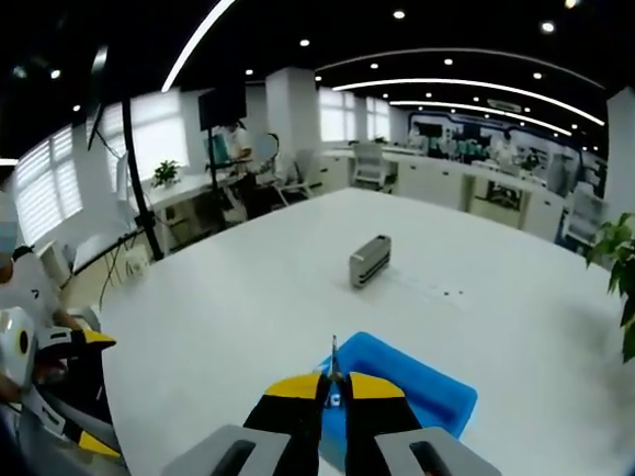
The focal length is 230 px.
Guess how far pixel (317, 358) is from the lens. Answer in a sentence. In camera coordinates, pixel (317, 358) has a depth of 0.29 m.
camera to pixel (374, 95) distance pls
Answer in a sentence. Pixel (374, 95) lies at roughly 5.71 m from the camera.
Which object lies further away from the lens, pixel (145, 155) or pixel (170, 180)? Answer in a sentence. For pixel (145, 155) versus pixel (170, 180), the deeper object is pixel (145, 155).
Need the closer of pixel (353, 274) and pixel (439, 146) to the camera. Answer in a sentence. Of pixel (353, 274) and pixel (439, 146), the lower depth value goes to pixel (353, 274).
